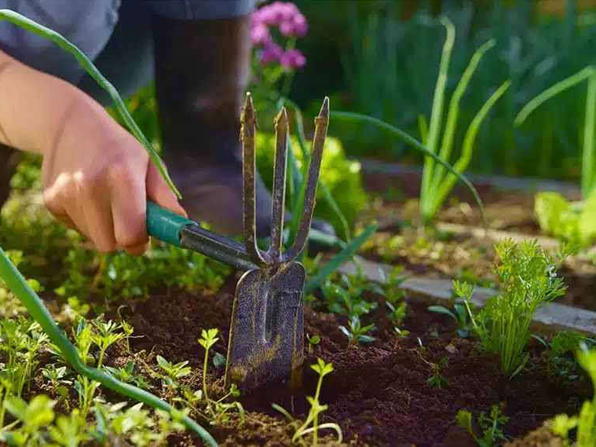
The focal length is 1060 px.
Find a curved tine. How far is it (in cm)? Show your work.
Pixel: (250, 181)
Opposite edges: (248, 92), (254, 263)
Apparent size = √((254 − 248)² + (263 − 92)²) = 171 px
Physical size ≈ 11.4 cm
Depth = focal length × physical size ÷ apparent size = 1060 × 11.4 ÷ 171 = 70.7 cm
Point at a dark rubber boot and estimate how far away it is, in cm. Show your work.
Pixel: (207, 119)
Opposite edges: (187, 21), (231, 235)
Apparent size = √((231 − 187)² + (235 − 21)²) = 218 px
Physical size ≈ 25.5 cm
Depth = focal length × physical size ÷ apparent size = 1060 × 25.5 ÷ 218 = 124.0 cm
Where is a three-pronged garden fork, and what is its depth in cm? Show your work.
Pixel: (265, 270)
Opposite edges: (250, 96), (257, 386)
Apparent size = √((257 − 250)² + (386 − 96)²) = 290 px
Physical size ≈ 20.6 cm
Depth = focal length × physical size ÷ apparent size = 1060 × 20.6 ÷ 290 = 75.3 cm
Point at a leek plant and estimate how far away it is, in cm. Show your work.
Pixel: (430, 136)
Opposite edges: (424, 221), (449, 20)
Apparent size = √((449 − 424)² + (221 − 20)²) = 203 px
Physical size ≈ 23.0 cm
Depth = focal length × physical size ÷ apparent size = 1060 × 23.0 ÷ 203 = 120.1 cm
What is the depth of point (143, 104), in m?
1.672
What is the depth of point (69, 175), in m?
0.816
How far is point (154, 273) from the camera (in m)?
1.009
